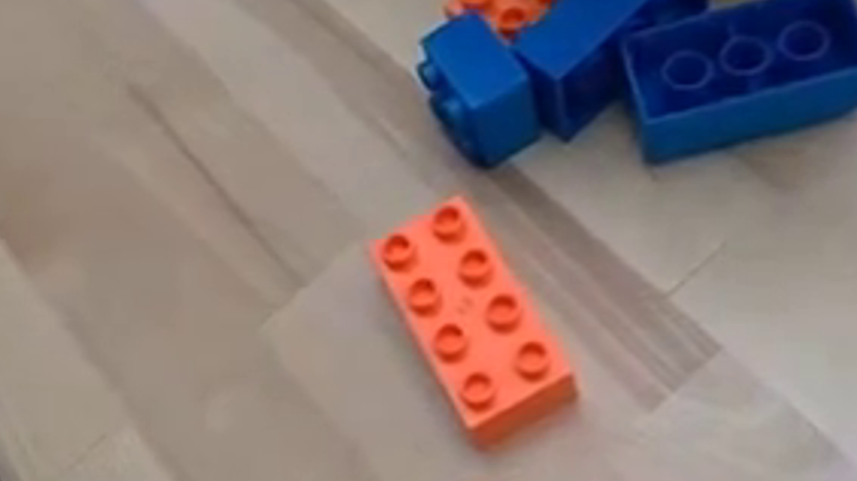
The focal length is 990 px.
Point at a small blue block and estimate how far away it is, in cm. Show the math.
Location: (473, 74)
Edge pixels: (437, 28), (517, 149)
Size in the image = sqrt((517 - 437)^2 + (149 - 28)^2) = 145 px
Real size ≈ 4.2 cm
Depth = focal length * real size / size in the image = 990 * 4.2 / 145 = 28.7 cm
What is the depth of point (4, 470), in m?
0.31
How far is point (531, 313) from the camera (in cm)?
26.1
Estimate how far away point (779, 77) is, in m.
0.28
